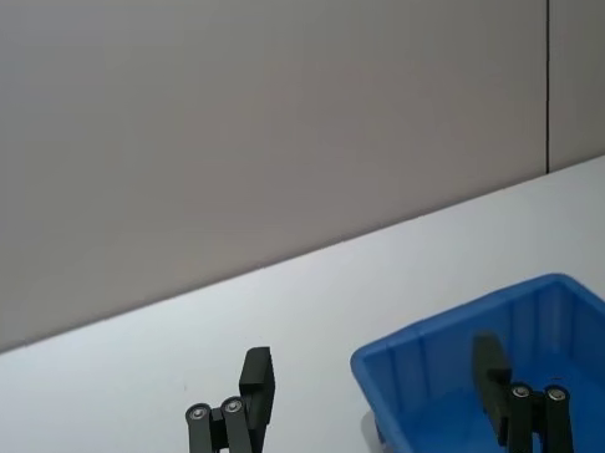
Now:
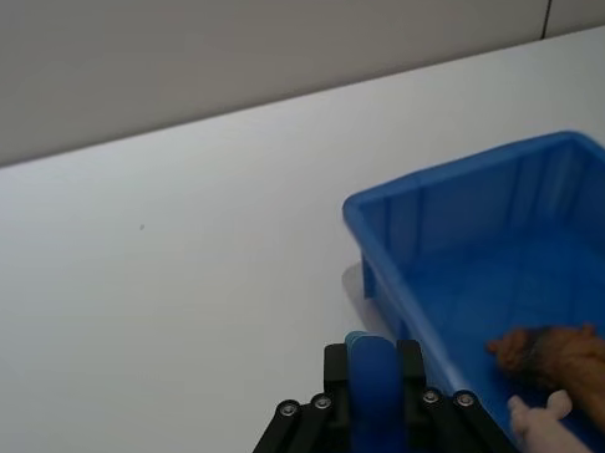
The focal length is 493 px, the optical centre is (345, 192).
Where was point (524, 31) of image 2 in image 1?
[528, 166]
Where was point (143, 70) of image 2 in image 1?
[192, 238]
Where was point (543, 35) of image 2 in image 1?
[547, 169]
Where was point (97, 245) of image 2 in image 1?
[149, 400]
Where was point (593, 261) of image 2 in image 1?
[598, 397]
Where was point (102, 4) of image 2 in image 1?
[159, 191]
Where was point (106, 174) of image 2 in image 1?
[159, 332]
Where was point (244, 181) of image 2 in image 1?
[276, 332]
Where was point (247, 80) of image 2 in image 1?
[279, 238]
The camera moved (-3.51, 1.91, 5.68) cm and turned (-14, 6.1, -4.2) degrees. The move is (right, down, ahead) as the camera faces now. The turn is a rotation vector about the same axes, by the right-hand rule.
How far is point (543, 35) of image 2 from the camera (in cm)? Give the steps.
In image 1: (547, 169)
Lens distortion: small
Corrected for the turn = (547, 169) rotated by (14, -6.1, 4.2) degrees = (500, 61)
Disparity in x = 500 − 543 = -43 px
Pixels from centre = 500 − 345 = 155 px
Depth = (focal length × move right − pixels from centre × move ahead) / disparity = (493 × (-3.51) − 155 × 5.68) / (-43) = (-1730.43 − 880.4) / (-43) = -2610.83 / (-43) = 60.7 cm
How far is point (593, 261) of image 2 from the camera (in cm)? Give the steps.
In image 1: (598, 397)
Lens distortion: small
Corrected for the turn = (598, 397) rotated by (14, -6.1, 4.2) degrees = (511, 275)
Disparity in x = 511 − 593 = -82 px
Pixels from centre = 511 − 345 = 166 px
Depth = (focal length × move right − pixels from centre × move ahead) / disparity = (493 × (-3.51) − 166 × 5.68) / (-82) = (-1730.43 − 942.88) / (-82) = -2673.31 / (-82) = 32.6 cm
